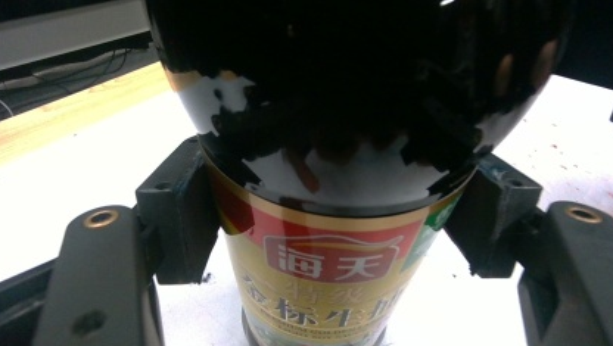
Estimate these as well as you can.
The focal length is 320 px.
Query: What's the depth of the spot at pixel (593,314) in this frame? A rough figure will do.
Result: 2 inches
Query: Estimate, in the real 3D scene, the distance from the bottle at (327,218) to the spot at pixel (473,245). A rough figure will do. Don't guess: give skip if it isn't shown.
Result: 2 inches
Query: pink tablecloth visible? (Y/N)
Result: N
